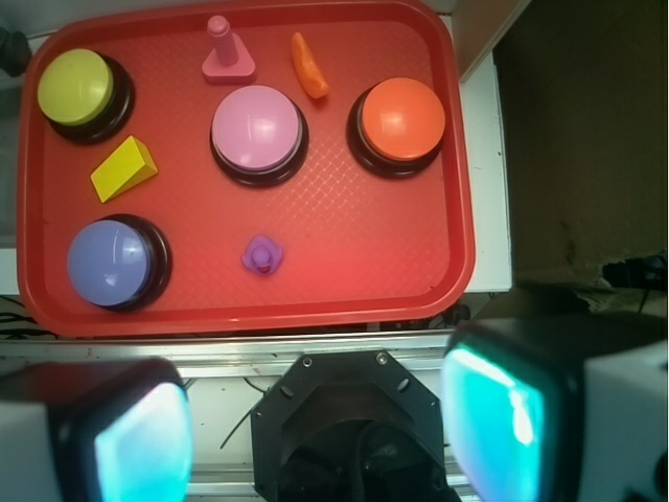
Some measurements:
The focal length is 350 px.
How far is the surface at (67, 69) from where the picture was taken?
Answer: 26.8 centimeters.
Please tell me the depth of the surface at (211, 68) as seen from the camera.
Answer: About 29.5 centimeters.
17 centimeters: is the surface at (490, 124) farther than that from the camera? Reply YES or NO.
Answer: YES
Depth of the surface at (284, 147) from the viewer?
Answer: Estimated at 27.0 centimeters.
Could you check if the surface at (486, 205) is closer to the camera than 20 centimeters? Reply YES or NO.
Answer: NO
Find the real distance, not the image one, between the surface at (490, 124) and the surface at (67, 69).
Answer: It's about 37.3 centimeters.
